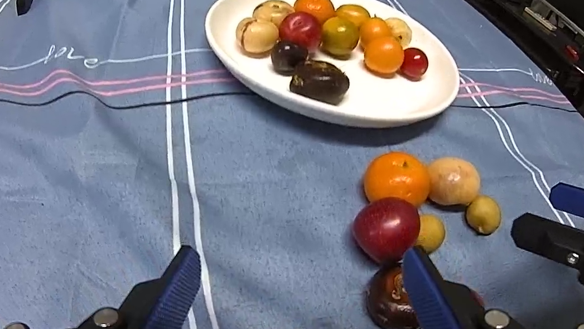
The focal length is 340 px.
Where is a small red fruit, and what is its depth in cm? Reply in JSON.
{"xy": [416, 63], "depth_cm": 31.9}
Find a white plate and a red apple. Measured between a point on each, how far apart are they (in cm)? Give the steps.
White plate: at (376, 101), depth ≈ 30.0 cm
Red apple: at (388, 224), depth ≈ 18.0 cm
Offset across the image ≈ 9.0 cm
Depth offset = 30.0 - 18.0 = 12.0 cm
Distance = sqrt(offset across the image^2 + depth offset^2) = sqrt(9.0^2 + 12.0^2) = 15.0 cm
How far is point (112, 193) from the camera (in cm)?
18.6
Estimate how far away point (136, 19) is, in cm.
32.9
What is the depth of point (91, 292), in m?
0.153
